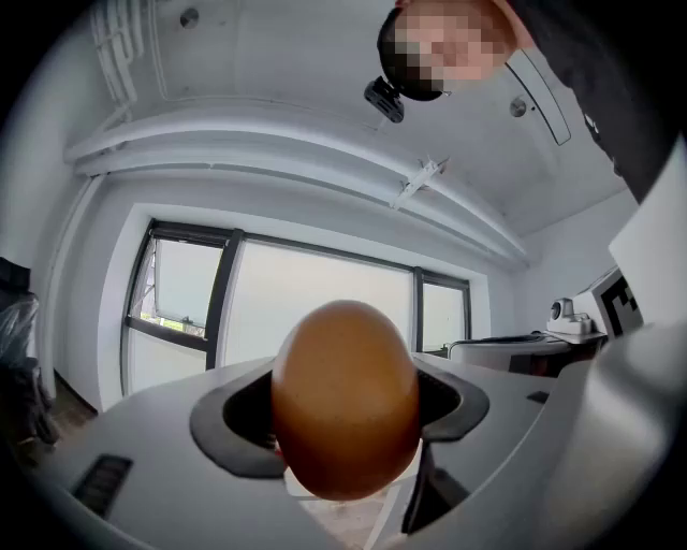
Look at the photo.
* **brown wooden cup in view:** no
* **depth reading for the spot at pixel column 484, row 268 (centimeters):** 160.2
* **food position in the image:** column 344, row 397
